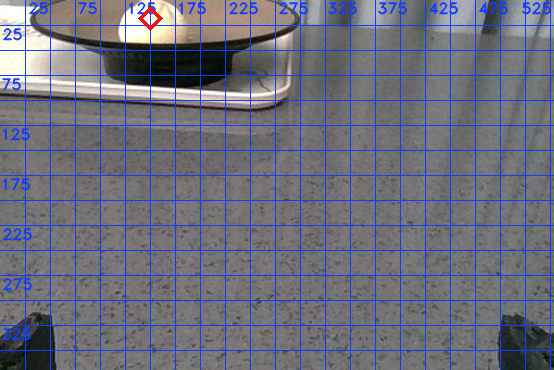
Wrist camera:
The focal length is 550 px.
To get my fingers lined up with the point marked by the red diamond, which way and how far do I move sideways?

left 0.06 m

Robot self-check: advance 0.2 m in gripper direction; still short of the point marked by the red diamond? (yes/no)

yes

